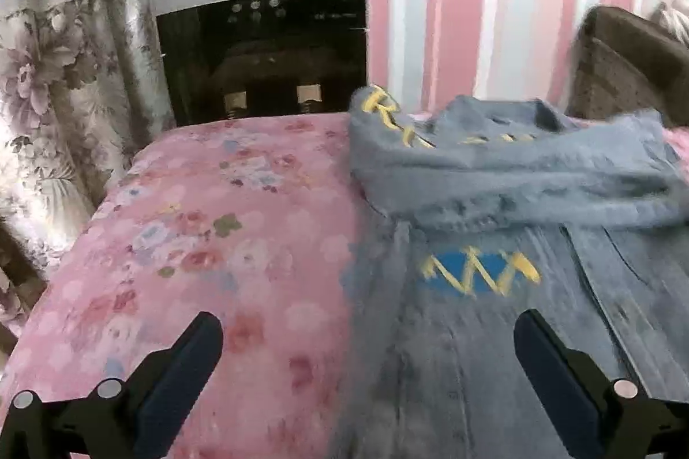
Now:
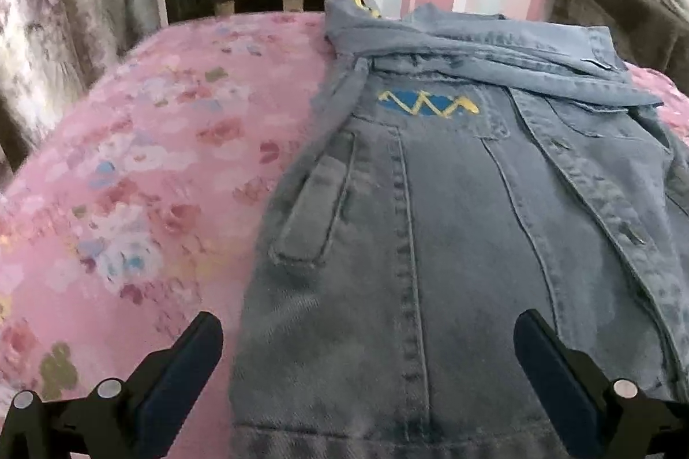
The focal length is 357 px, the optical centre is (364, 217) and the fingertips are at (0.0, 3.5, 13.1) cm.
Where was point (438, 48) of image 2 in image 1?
[489, 192]
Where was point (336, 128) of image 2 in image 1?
[381, 359]
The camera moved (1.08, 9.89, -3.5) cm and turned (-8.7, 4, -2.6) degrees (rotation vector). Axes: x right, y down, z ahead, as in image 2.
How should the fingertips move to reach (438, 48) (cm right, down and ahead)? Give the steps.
Same point in image 1: (489, 192)
Lens distortion: too large to triangulate
Depth ≈ 29.9 cm
Right of the camera ≈ 6.8 cm
Down from the camera ≈ -15.6 cm
From the fingertips = (right, down, depth) - fingertips = (6.8, -15.6, 29.9) - (0.0, 3.5, 13.1) = (6.8, -19.1, 16.8) cm
Would the fingertips close on that exact spot? no
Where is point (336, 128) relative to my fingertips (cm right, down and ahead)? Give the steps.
Same point in image 1: (381, 359)
Lens distortion: small
With the camera's turn undone = (381, 359) rotated by (8.7, -4, 2.6) degrees = (351, 299)
Shift in y = 299 - 128 = 171 px
Pixels from centre = 299 - 217 = 82 px
Depth = (focal length · move down - pixels from centre · move ahead) / shift = (357 · 9.89 - 82 · (-3.5)) / 171 = (3530.73 - (-287)) / 171 = 3817.73 / 171 = 22.3 cm
Right of the camera = (x - centre x) · depth / focal length = (336 - 364) · 22.3 / 357 = -1.7 cm
Down from the camera = (y - centre y) · depth / focal length = (128 - 217) · 22.3 / 357 = -5.6 cm
From the fingertips = (right, down, depth) - fingertips = (-1.7, -5.6, 22.3) - (0.0, 3.5, 13.1) = (-1.7, -9.1, 9.2) cm
Would the fingertips close on that exact spot? no
